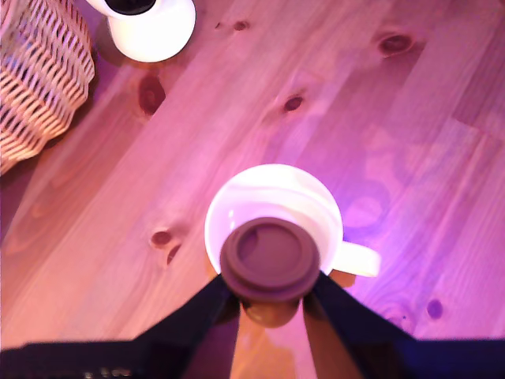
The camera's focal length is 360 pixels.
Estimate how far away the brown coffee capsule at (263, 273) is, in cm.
9.6
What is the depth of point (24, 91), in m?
0.276
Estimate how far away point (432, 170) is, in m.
0.288
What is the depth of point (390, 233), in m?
0.278
